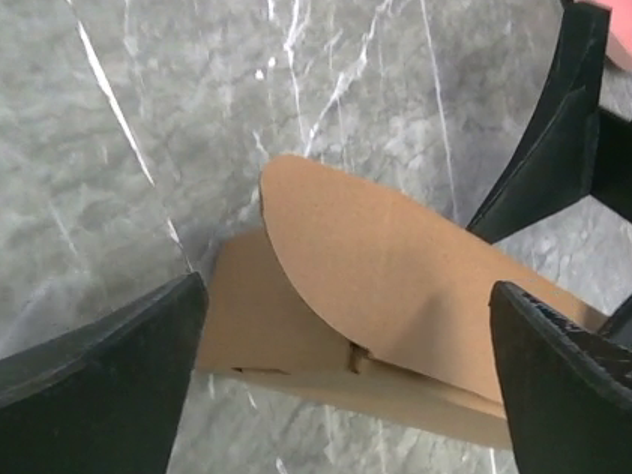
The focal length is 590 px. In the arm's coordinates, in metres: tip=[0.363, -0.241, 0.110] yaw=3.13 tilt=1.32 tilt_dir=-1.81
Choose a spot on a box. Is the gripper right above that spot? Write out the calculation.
Box: at (350, 305)
Spot straight below the gripper: (341, 293)
Offset right in the picture ≈ 0.003 m
Offset up in the picture ≈ -0.003 m
Picture right, in the arm's axes = (cos(yaw), sin(yaw)) = (cos(3.13), sin(3.13)) = (-1.000, 0.012)
Picture up, in the arm's axes = (-sin(yaw), cos(yaw)) = (-0.012, -1.000)
Move = offset right × picture right + offset up × picture up = 0.003 × (-1.000, 0.012) + (-0.003) × (-0.012, -1.000) = (-0.003, 0.003) m
New position = tip + move = (0.363, -0.241) + (-0.003, 0.003) = (0.360, -0.238) m
Length of the move = √((-0.003)² + 0.003²) = 0.004 m
Lined up (within 0.02 m)? 0.004 < 0.02, so yes
